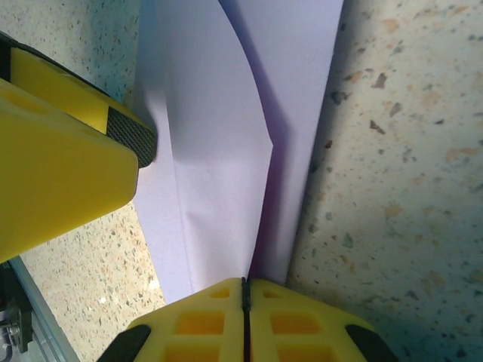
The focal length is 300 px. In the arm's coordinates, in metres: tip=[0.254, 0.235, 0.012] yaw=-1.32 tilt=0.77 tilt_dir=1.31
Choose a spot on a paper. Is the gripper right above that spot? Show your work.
Paper: at (232, 72)
Spot straight below the gripper: (257, 287)
Offset right in the picture ≈ -0.001 m
Offset up in the picture ≈ 0.067 m
Picture right, in the arm's axes = (cos(yaw), sin(yaw)) = (cos(-1.32), sin(-1.32)) = (0.248, -0.969)
Picture up, in the arm's axes = (-sin(yaw), cos(yaw)) = (0.969, 0.248)
Move = offset right × picture right + offset up × picture up = -0.001 × (0.248, -0.969) + 0.067 × (0.969, 0.248) = (0.065, 0.018) m
Target = tip + move = (0.254, 0.235) + (0.065, 0.018) = (0.319, 0.253) m
Length of the move = √(0.065² + 0.018²) = 0.067 m
Lined up (within 0.02 m)? 0.067 ≥ 0.02, so no
